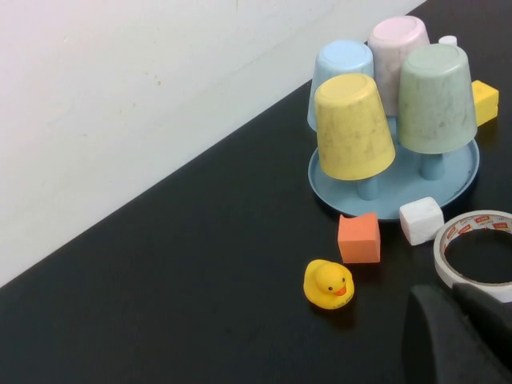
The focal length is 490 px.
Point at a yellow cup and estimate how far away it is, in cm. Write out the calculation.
Pixel: (356, 148)
Opposite edges: (345, 75), (360, 179)
Size in the image = √((360 − 345)² + (179 − 75)²) = 105 px
Real size ≈ 10.7 cm
Distance = focal length × real size ÷ size in the image = 490 × 10.7 ÷ 105 = 49.9 cm
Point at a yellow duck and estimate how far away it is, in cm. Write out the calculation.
Pixel: (330, 290)
Opposite edges: (304, 279), (354, 291)
Size in the image = √((354 − 304)² + (291 − 279)²) = 51 px
Real size ≈ 4.9 cm
Distance = focal length × real size ÷ size in the image = 490 × 4.9 ÷ 51 = 47.1 cm
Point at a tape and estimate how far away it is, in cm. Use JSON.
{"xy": [494, 220], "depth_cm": 49.4}
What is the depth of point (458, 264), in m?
0.480
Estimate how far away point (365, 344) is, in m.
0.439
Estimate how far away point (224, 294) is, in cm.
51.9
